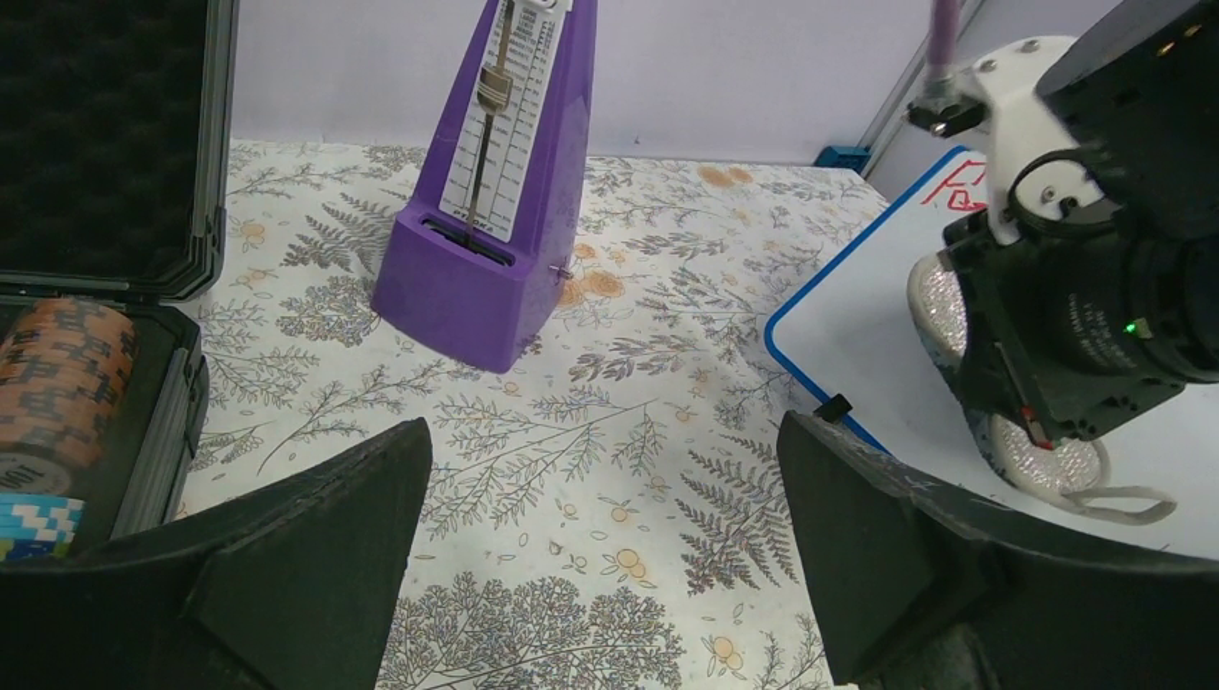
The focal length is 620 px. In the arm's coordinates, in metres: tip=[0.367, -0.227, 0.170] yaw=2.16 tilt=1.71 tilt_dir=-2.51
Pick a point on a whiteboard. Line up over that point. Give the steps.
Whiteboard: pixel (844, 344)
Where the gripper would land: (487, 674)
Error right in the image ≈ 0.200 m
Error up in the image ≈ 0.213 m
Image right, in the arm's axes = (cos(yaw), sin(yaw)) = (cos(2.16), sin(2.16)) = (-0.556, 0.831)
Image up, in the arm's axes = (-sin(yaw), cos(yaw)) = (-0.831, -0.556)
Move = error right * image right + error up * image up = 0.200 * (-0.556, 0.831) + 0.213 * (-0.831, -0.556) = (-0.288, 0.048) m
Goal = tip + move = (0.367, -0.227) + (-0.288, 0.048) = (0.079, -0.179) m
Length of the move = sqrt((-0.288)^2 + 0.048^2) = 0.292 m
Lined up already (within 0.02 m)? 0.292 >= 0.02, so no
